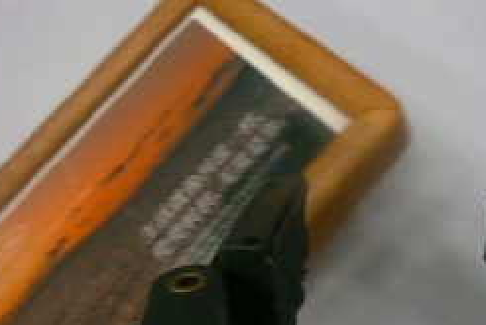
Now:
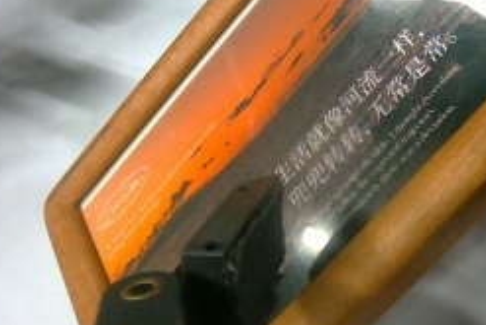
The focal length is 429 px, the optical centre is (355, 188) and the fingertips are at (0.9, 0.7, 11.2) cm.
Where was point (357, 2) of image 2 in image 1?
[213, 89]
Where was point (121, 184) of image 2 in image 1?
out of view
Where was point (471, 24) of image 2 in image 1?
[297, 113]
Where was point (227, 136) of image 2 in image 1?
[101, 198]
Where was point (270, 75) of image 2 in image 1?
[141, 146]
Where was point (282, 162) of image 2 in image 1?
[150, 221]
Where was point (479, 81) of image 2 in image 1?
[300, 159]
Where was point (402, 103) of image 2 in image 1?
[245, 173]
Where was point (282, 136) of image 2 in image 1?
[150, 199]
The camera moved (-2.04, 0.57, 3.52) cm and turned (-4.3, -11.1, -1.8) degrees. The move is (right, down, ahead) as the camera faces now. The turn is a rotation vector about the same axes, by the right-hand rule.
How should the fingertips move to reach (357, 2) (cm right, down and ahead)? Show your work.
Match in image 1: (213, 89)
Lens distortion: small
With the camera's turn undone = (213, 89) rotated by (4.3, 11.1, 1.8) degrees = (302, 56)
Disparity in x = 302 - 357 = -55 px
Pixels from centre = 302 - 355 = -53 px
Depth = (focal length * move right - pixels from centre * move ahead) / disparity = (429 * (-2.04) - (-53) * 3.52) / (-55) = (-875.16 - (-186.56)) / (-55) = -688.6 / (-55) = 12.5 cm
Right of the camera = (x - centre x) * depth / focal length = (357 - 355) * 12.5 / 429 = 0.1 cm
Down from the camera = (y - centre y) * depth / focal length = (2 - 188) * 12.5 / 429 = -5.4 cm
Offset = (right, down, depth) - fingertips = (0.1, -5.4, 12.5) - (0.9, 0.7, 11.2) = (-0.8, -6.1, 1.3) cm
Would closing now pinch that exact spot? no
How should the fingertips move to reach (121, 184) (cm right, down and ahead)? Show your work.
Match in image 1: out of view, so can't triangulate
Depth by eye: about 15.4 cm
Right of the camera = (x - centre x) * depth / focal length = (121 - 355) * 15.4 / 429 = -8.4 cm
Down from the camera = (y - centre y) * depth / focal length = (184 - 188) * 15.4 / 429 = -0.1 cm
Offset = (right, down, depth) - fingertips = (-8.4, -0.1, 15.4) - (0.9, 0.7, 11.2) = (-9.3, -0.8, 4.2) cm
Would closing now pinch that exact spot? no
